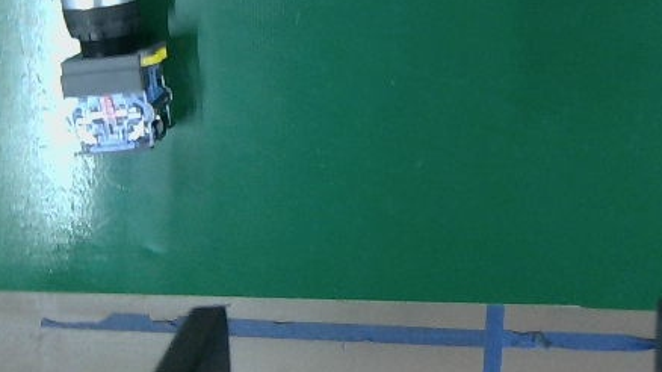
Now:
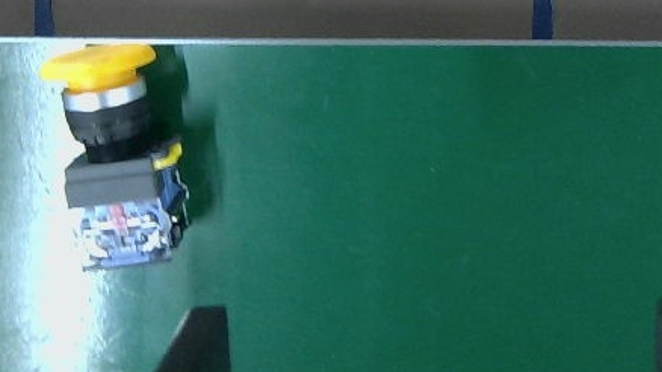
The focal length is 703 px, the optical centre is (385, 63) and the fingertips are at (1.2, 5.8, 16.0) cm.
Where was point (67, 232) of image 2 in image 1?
[61, 120]
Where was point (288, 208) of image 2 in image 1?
[261, 112]
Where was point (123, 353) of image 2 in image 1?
[108, 239]
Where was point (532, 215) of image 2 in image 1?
[484, 126]
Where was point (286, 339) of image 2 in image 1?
[256, 231]
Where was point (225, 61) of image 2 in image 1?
out of view
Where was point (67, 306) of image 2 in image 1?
[59, 193]
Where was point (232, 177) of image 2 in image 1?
[211, 83]
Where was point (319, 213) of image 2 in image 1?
[289, 119]
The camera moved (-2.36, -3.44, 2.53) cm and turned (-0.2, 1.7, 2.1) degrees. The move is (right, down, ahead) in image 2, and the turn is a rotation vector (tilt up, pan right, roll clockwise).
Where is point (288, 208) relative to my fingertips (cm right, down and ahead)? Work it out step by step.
Same point in image 1: (261, 112)
Lens distortion: small
Without the rotation = (261, 112) rotated by (0.2, -1.7, -2.1) degrees = (241, 115)
Disparity in y = 115 - 208 = -93 px
Pixels from centre = 115 - 63 = 52 px
Depth = (focal length · move down - pixels from centre · move ahead) / disparity = (703 · (-3.44) - 52 · 2.53) / (-93) = (-2418.32 - 131.56) / (-93) = -2549.88 / (-93) = 27.4 cm
Right of the camera = (x - centre x) · depth / focal length = (288 - 385) · 27.4 / 703 = -3.8 cm
Down from the camera = (y - centre y) · depth / focal length = (208 - 63) · 27.4 / 703 = 5.7 cm
Offset = (right, down, depth) - fingertips = (-3.8, 5.7, 27.4) - (1.2, 5.8, 16.0) = (-5.0, -0.1, 11.4) cm
Is that point where the fingertips would close? no
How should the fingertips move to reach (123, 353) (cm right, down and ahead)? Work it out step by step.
Same point in image 1: (108, 239)
Lens distortion: small
Without the rotation = (108, 239) rotated by (0.2, -1.7, -2.1) degrees = (91, 249)
Disparity in y = 249 - 353 = -104 px
Pixels from centre = 249 - 63 = 186 px
Depth = (focal length · move down - pixels from centre · move ahead) / disparity = (703 · (-3.44) - 186 · 2.53) / (-104) = (-2418.32 - 470.58) / (-104) = -2888.9 / (-104) = 27.8 cm
Right of the camera = (x - centre x) · depth / focal length = (123 - 385) · 27.8 / 703 = -10.4 cm
Down from the camera = (y - centre y) · depth / focal length = (353 - 63) · 27.8 / 703 = 11.5 cm
Offset = (right, down, depth) - fingertips = (-10.4, 11.5, 27.8) - (1.2, 5.8, 16.0) = (-11.6, 5.7, 11.8) cm
Is that point where the fingertips would close? no
